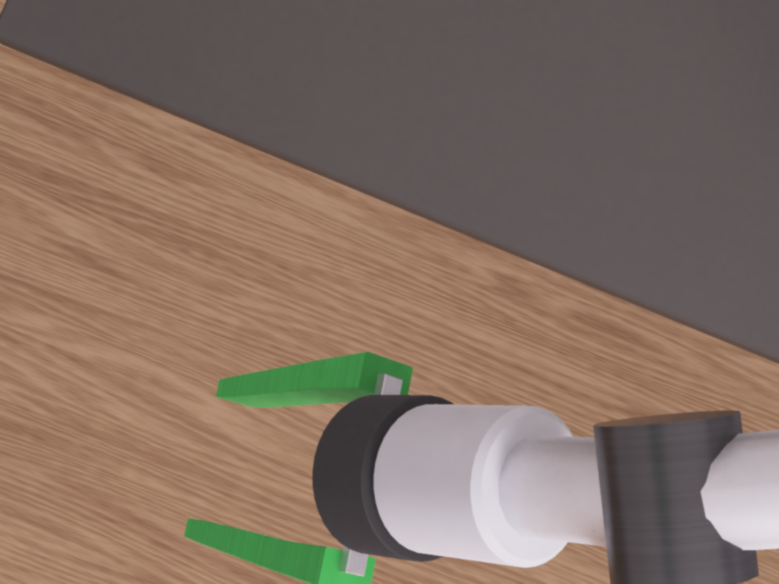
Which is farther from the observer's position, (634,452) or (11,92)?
(11,92)

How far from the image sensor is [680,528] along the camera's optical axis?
0.48 metres

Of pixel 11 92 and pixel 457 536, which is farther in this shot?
pixel 11 92

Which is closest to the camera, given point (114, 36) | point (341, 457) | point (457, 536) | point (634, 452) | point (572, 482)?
point (634, 452)

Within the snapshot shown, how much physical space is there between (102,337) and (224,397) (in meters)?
1.05

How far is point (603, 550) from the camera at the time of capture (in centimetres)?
173.7

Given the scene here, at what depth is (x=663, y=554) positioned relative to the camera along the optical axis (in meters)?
0.48

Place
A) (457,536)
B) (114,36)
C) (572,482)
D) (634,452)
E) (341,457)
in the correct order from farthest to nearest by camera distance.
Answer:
(114,36), (341,457), (457,536), (572,482), (634,452)

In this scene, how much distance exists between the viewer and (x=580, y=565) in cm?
173.6

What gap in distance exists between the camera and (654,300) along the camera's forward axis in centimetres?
89.0

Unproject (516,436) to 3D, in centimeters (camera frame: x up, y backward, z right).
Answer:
(-5.7, -55.1, 4.9)

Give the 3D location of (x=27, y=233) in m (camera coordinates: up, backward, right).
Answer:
(0.072, -1.755, -0.450)

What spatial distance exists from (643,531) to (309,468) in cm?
128.1

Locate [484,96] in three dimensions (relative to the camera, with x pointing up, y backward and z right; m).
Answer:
(0.124, -0.896, 0.060)

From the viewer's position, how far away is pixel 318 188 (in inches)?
69.21

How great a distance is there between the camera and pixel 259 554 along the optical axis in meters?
0.66

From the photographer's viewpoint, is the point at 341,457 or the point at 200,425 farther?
the point at 200,425

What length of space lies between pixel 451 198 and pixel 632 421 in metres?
0.41

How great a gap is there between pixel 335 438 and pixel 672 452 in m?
0.18

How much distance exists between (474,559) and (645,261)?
0.37 metres

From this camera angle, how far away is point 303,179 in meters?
1.76

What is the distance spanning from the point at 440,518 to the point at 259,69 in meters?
0.42

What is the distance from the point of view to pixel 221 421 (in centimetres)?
174.4
